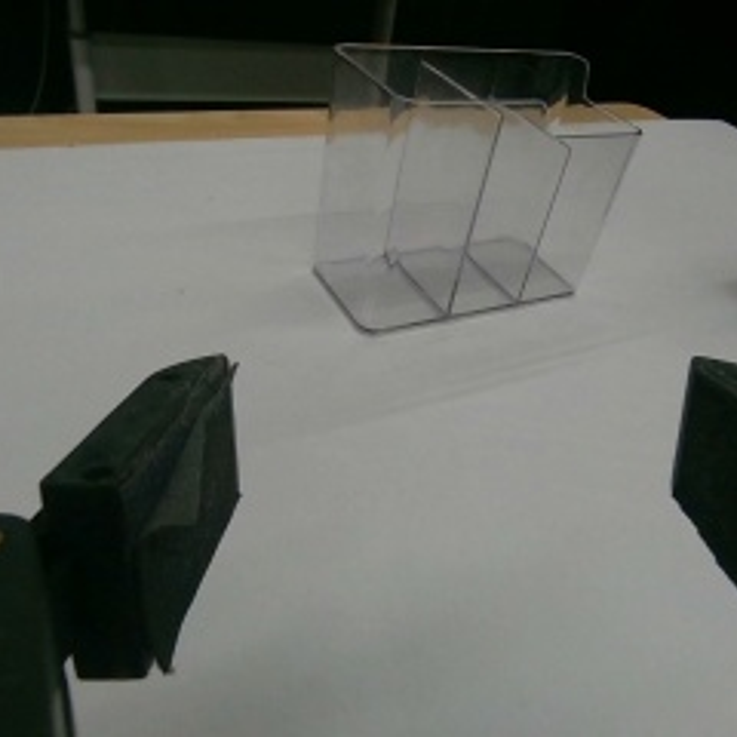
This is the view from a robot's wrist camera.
In reality, the organizer is 131 mm wide.
The distance between the lens and the organizer is 252 mm.
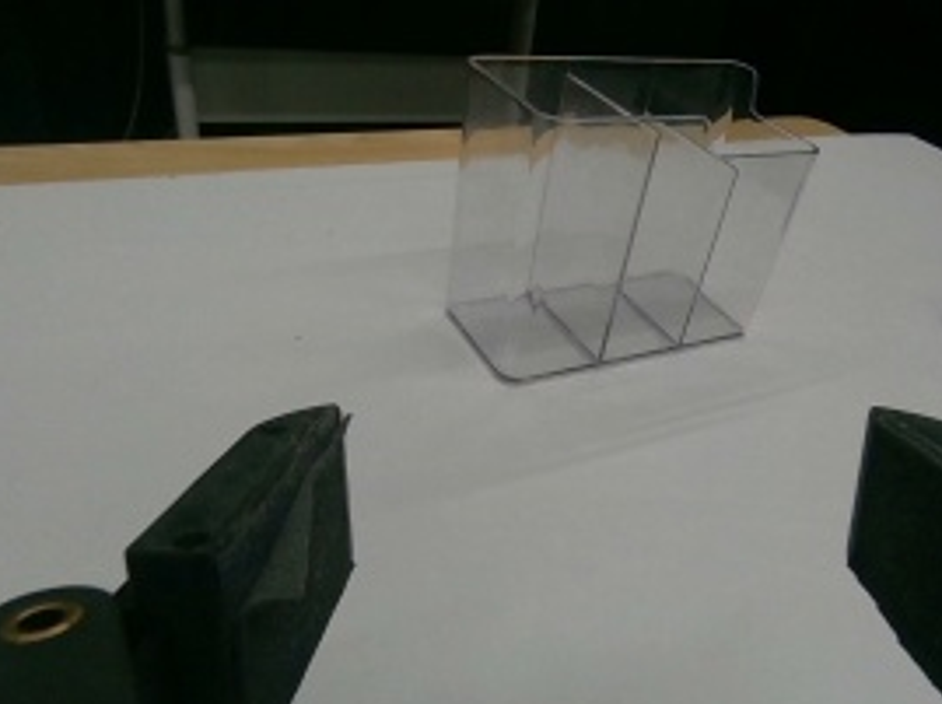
The distance between the lens and the organizer is 253 mm.
